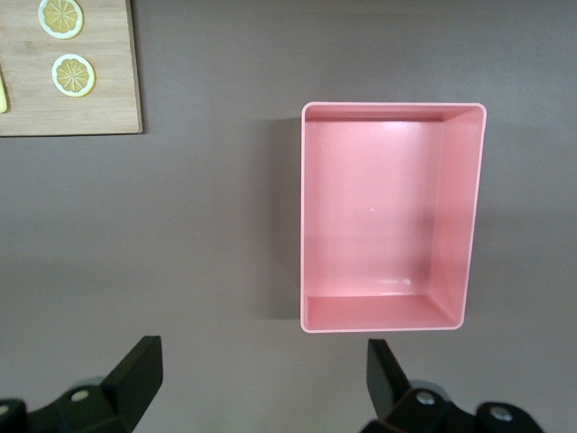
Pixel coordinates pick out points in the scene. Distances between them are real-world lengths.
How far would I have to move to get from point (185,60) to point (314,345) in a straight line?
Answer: Straight line: 20.2 inches.
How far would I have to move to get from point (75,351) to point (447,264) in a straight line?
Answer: Straight line: 25.6 inches.
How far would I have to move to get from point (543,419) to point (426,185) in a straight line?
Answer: Straight line: 20.6 inches.
